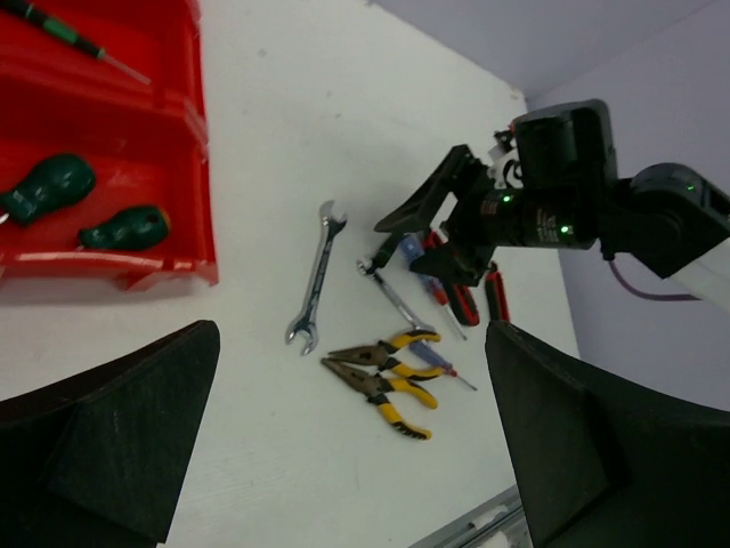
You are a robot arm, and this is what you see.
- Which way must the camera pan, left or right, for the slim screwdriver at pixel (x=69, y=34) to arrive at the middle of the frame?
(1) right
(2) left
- (2) left
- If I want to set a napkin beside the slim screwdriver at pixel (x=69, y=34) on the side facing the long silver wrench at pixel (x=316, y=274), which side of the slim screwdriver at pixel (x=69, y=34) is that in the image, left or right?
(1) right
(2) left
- (1) right
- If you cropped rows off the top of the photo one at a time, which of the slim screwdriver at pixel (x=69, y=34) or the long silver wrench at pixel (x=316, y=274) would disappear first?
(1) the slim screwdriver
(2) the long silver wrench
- (1) the slim screwdriver
